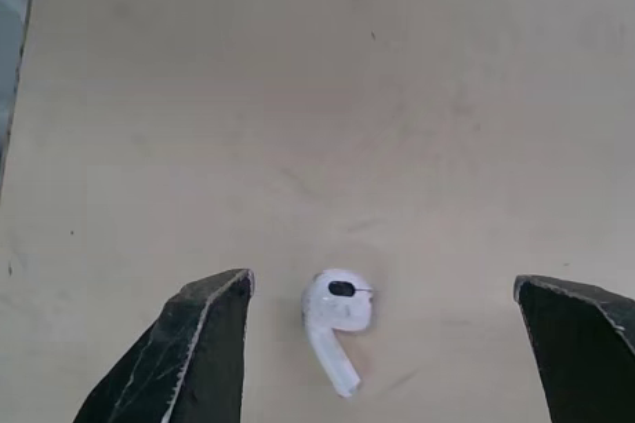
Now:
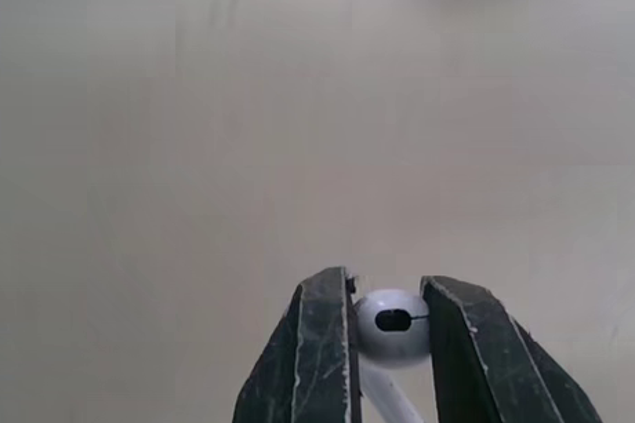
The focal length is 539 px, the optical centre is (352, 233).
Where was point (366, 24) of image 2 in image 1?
out of view
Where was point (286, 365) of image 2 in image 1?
on the gripper
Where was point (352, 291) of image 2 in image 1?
on the gripper
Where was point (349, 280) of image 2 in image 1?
on the gripper
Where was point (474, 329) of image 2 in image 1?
on the gripper
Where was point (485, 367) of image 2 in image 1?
on the gripper
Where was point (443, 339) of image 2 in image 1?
on the gripper
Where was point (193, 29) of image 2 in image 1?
out of view
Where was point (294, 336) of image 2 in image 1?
on the gripper
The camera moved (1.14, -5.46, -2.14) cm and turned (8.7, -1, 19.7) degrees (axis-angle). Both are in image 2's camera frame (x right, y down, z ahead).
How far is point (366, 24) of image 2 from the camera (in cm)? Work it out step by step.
In image 1: out of view, so can't triangulate
Estimated depth ≈ 16.1 cm
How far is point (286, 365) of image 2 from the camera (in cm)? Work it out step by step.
In image 1: it moves with the camera, so can't triangulate
Estimated depth ≈ 6.8 cm
